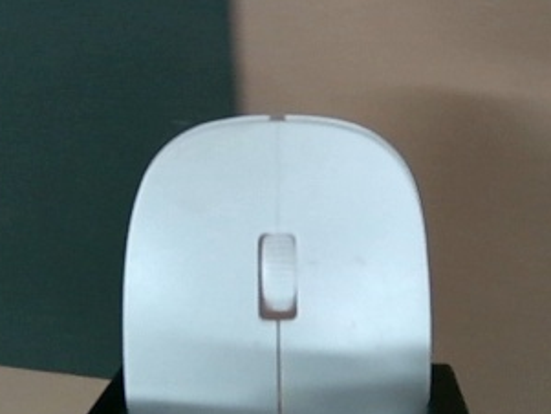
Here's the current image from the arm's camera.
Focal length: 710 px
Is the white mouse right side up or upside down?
The mouse is right side up.
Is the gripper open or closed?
Open, with its fingers apart
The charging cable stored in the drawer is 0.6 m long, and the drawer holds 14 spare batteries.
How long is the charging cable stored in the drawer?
The charging cable is 0.6 m long.
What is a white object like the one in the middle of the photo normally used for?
It is used to move a pointer and click on things on a computer screen.
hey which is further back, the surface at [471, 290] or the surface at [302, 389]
the surface at [471, 290]
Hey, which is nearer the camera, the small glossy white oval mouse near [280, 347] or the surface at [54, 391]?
the small glossy white oval mouse near [280, 347]
